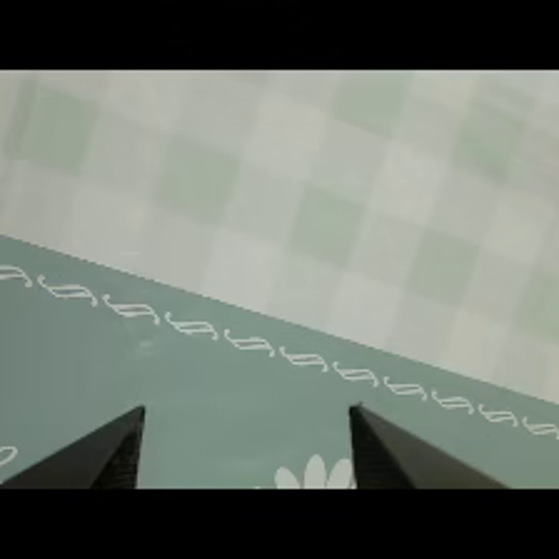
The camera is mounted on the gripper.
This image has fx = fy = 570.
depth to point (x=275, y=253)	333 millimetres
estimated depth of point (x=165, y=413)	333 millimetres
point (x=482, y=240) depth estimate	357 millimetres
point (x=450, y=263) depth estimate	355 millimetres
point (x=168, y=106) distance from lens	307 millimetres
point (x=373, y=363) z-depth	355 millimetres
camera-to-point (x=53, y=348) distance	316 millimetres
